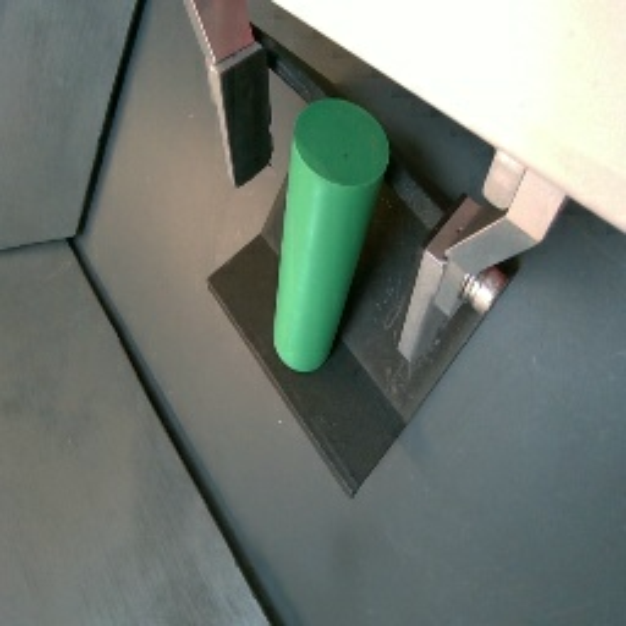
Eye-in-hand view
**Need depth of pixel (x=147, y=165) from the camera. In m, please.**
Pixel (x=147, y=165) lies at roughly 0.295 m from the camera.

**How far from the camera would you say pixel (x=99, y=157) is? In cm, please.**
Relative to the camera, pixel (x=99, y=157) sits at a depth of 32.9 cm.

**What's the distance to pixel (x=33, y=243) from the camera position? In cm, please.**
Seen from the camera, pixel (x=33, y=243) lies at a depth of 35.9 cm.

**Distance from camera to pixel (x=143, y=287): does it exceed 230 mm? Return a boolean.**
True

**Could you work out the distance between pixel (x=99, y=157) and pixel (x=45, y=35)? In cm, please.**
In the real scene, pixel (x=99, y=157) and pixel (x=45, y=35) are separated by 7.3 cm, point to point.

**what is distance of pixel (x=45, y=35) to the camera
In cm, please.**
From the viewpoint of this photo, pixel (x=45, y=35) is 28.2 cm away.

